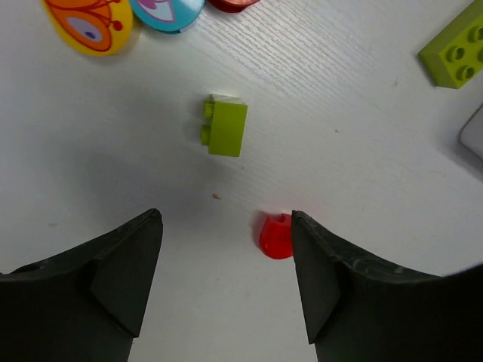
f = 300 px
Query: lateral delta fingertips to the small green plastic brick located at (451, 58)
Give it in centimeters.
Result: From here, 14.2 cm to the right.
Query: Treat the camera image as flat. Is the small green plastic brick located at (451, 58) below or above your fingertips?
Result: In the camera image, the small green plastic brick located at (451, 58) is above the fingertips.
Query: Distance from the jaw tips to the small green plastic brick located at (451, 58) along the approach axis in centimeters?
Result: 9.9 cm from the fingertips.
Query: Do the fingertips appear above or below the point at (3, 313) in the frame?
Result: In the frame, the fingertips are above the point at (3, 313).
